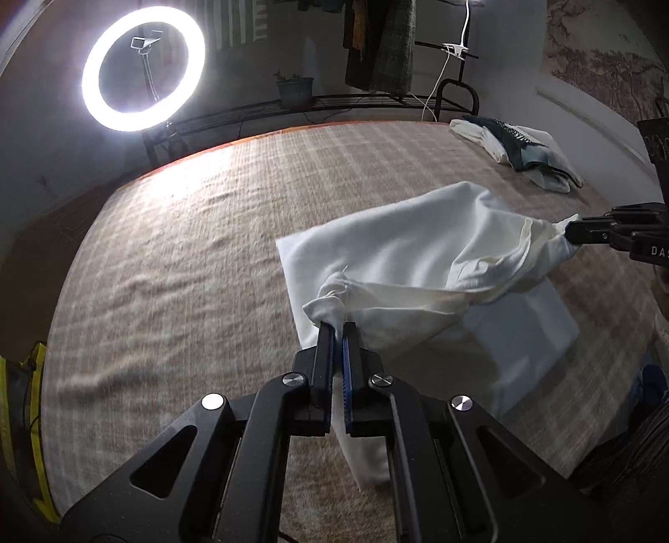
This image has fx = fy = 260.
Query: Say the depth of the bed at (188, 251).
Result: 241 millimeters
